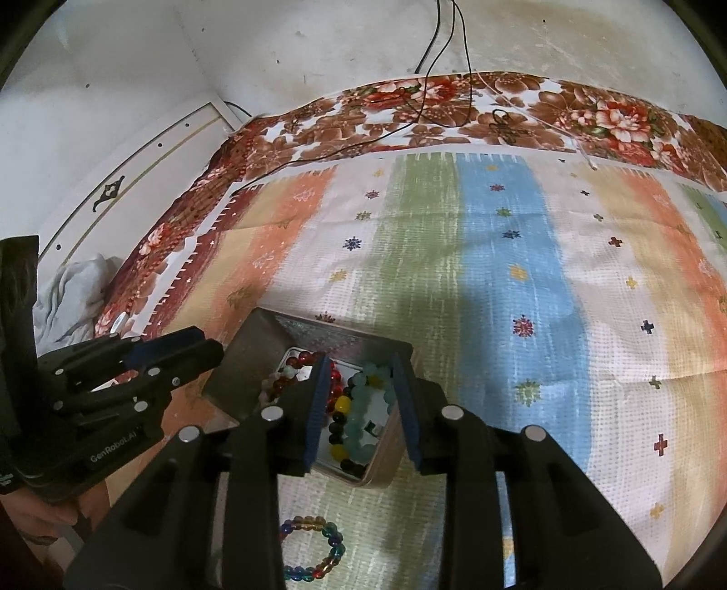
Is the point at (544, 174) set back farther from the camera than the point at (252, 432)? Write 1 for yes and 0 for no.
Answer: 1
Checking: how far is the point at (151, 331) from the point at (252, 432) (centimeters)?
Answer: Roughly 43.0 centimetres.
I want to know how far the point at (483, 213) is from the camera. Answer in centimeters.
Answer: Estimated at 32.2 centimetres.
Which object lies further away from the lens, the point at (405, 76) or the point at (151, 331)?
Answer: The more distant is the point at (405, 76).
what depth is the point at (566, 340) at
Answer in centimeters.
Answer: Maybe 18.9 centimetres.
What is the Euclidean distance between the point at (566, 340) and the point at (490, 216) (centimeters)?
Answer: I'd say 18.7 centimetres.
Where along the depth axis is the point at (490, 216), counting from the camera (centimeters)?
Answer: 31.6 centimetres.
